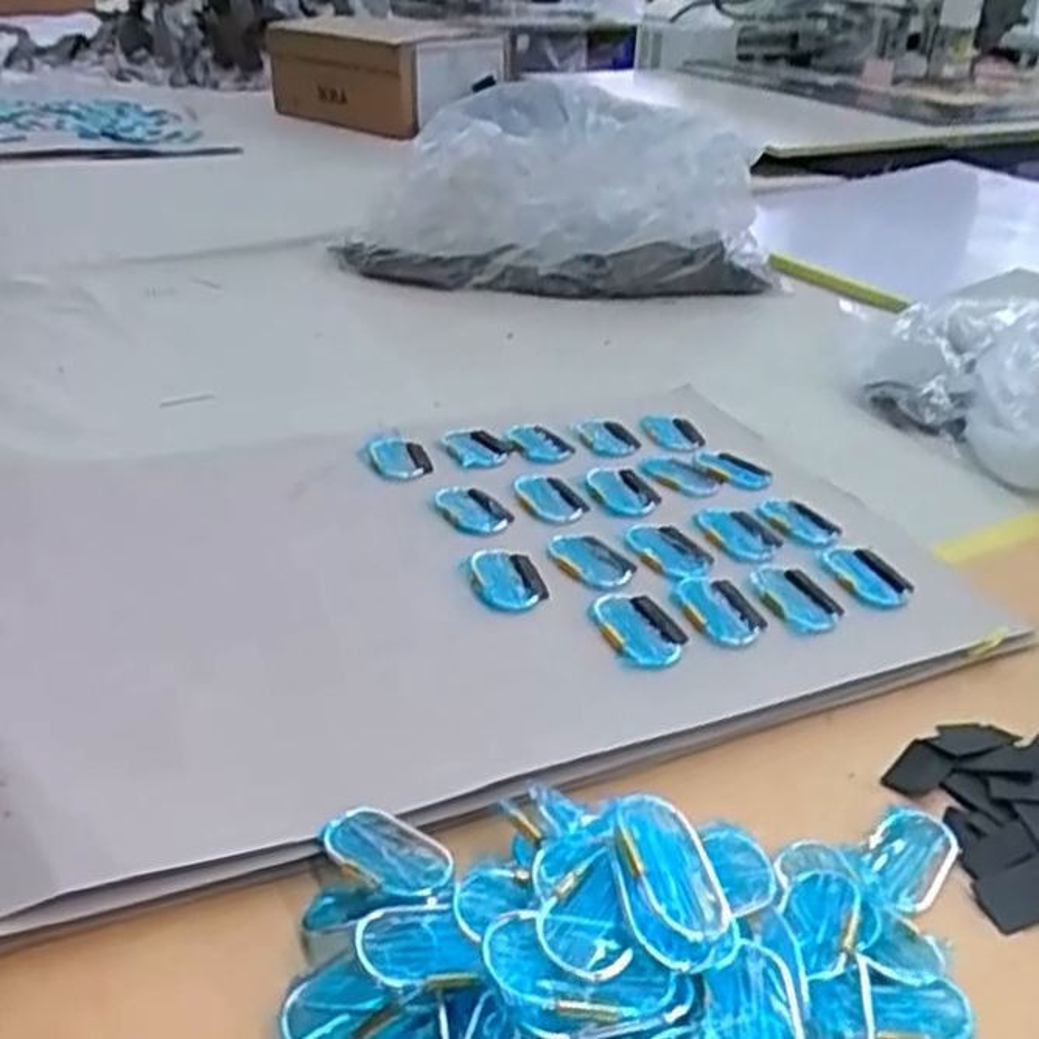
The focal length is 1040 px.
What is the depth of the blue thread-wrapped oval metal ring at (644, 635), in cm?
56.1
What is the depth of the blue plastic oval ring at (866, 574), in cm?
62.1
